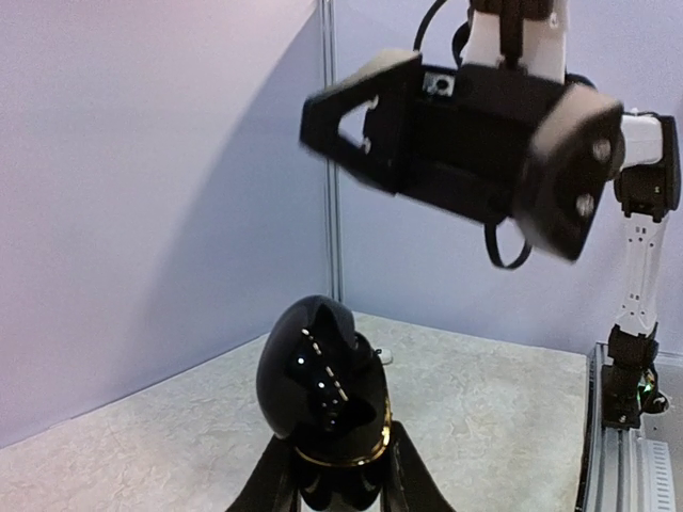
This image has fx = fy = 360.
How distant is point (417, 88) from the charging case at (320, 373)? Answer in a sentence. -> The segment joining the charging case at (320, 373) and point (417, 88) has a length of 12.9 centimeters.
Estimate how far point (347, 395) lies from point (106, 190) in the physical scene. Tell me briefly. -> Straight-line distance, point (106, 190) to point (347, 395): 61.7 centimeters.
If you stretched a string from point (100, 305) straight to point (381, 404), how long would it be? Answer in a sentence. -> The distance of point (100, 305) from point (381, 404) is about 62.5 centimeters.
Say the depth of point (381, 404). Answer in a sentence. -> The estimated depth of point (381, 404) from the camera is 7.9 centimeters.
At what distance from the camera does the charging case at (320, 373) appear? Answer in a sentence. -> Relative to the camera, the charging case at (320, 373) sits at a depth of 7.6 centimeters.
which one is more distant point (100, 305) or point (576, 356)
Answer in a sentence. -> In this photo, of point (100, 305) and point (576, 356), the more distant one is point (576, 356).
